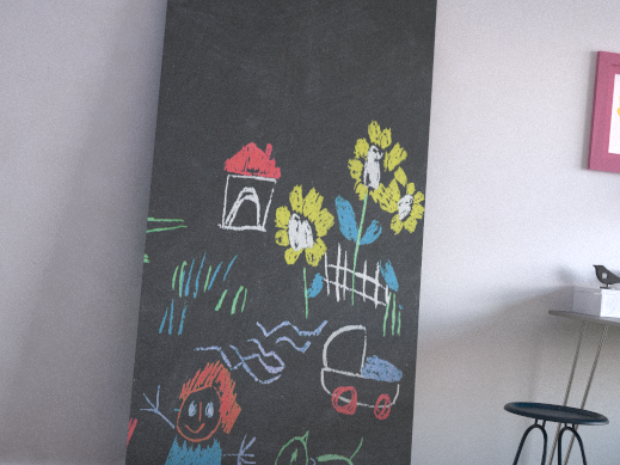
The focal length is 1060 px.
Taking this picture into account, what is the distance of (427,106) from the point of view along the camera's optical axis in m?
3.74

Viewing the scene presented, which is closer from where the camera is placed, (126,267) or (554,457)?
(126,267)

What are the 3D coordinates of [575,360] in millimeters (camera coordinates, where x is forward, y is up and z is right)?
(3887, -457, 948)

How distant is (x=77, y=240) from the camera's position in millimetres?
3528

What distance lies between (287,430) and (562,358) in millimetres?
1118

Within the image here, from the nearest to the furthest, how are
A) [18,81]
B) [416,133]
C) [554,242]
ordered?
[18,81], [416,133], [554,242]

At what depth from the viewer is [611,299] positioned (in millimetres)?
3796

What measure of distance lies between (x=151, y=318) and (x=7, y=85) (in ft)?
3.00

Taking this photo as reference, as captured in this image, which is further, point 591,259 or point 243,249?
point 591,259

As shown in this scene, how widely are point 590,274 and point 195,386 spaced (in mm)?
1553

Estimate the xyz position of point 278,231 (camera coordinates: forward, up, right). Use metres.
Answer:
(3.56, 0.00, -0.11)

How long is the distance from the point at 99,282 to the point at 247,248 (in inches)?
20.4

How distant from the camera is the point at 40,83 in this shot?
3492 millimetres

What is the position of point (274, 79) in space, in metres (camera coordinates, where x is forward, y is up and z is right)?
(3.61, 0.52, -0.12)

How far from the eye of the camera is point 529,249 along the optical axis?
3.94 metres

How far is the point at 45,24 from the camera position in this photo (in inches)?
138

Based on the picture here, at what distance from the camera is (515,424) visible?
12.9 feet

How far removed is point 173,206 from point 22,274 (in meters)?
0.56

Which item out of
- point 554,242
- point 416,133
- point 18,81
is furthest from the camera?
point 554,242

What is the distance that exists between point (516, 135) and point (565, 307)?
659mm

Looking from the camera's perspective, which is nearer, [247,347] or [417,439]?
[247,347]

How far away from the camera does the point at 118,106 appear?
3.56 meters

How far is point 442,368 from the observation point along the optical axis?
12.7 ft
